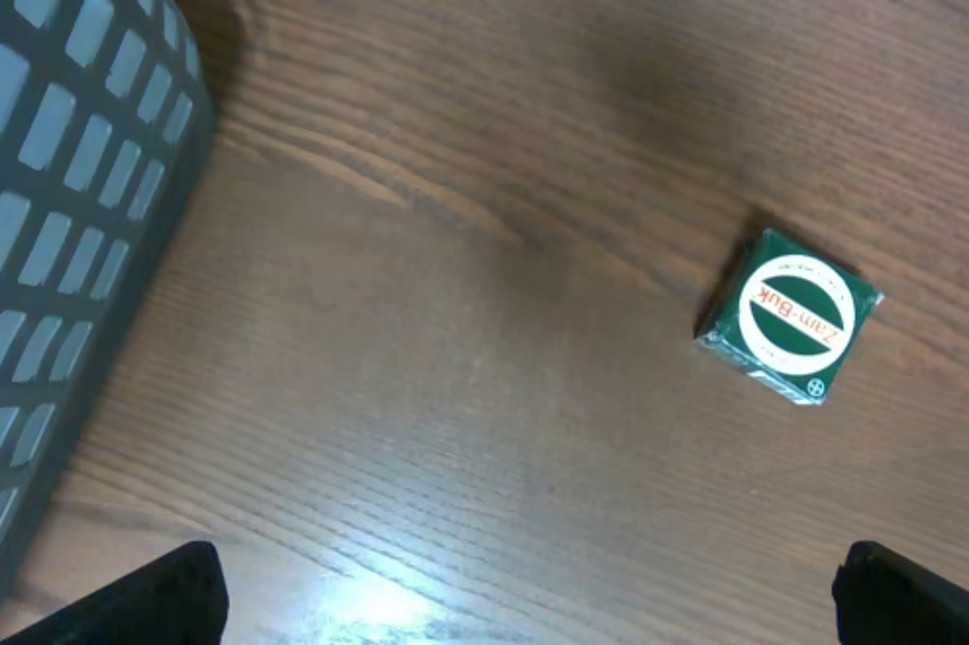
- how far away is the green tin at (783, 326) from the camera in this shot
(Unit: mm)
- approximately 296mm
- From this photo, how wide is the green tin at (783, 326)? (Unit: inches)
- approximately 2.4in
